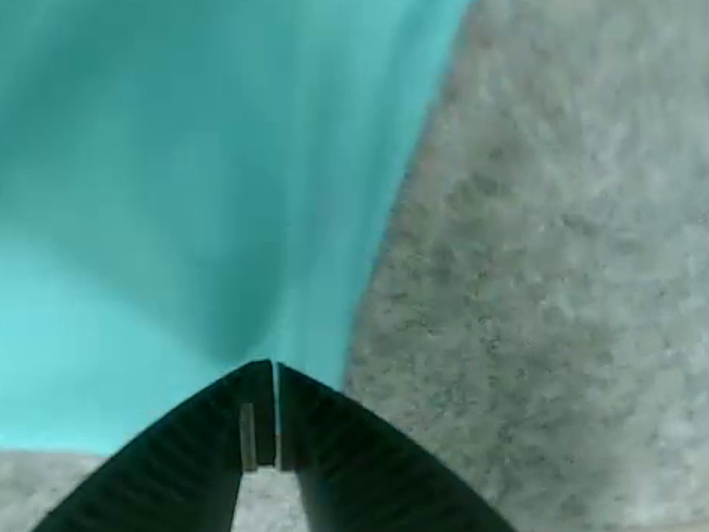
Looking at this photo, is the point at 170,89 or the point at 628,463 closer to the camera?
the point at 170,89

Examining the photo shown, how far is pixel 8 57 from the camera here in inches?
4.58

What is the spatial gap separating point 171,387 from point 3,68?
71 mm

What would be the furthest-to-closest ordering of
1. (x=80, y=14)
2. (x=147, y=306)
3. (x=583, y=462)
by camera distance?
(x=583, y=462), (x=147, y=306), (x=80, y=14)

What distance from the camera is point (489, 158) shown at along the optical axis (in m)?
0.140

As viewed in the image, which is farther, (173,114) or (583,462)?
(583,462)

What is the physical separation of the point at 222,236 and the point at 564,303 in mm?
80

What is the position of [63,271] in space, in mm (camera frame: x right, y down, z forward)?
(-59, 1, 135)

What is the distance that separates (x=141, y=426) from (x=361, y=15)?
9.8cm

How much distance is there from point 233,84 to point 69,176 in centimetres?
3.7

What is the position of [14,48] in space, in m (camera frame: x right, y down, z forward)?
(-0.060, -0.038, 0.116)

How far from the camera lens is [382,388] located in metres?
0.166

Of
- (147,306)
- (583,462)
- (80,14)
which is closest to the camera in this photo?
(80,14)

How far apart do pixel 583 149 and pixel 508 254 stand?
0.087 ft

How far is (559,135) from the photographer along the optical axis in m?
0.140

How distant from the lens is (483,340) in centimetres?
16.3

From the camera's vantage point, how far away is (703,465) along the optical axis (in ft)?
0.632

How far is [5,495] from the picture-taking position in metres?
0.164

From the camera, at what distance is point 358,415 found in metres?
0.115

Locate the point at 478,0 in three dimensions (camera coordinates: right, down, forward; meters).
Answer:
(0.022, -0.048, 0.124)

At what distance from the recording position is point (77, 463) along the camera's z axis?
0.162 metres

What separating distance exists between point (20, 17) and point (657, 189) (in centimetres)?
13.0

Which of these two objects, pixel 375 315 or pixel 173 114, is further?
pixel 375 315
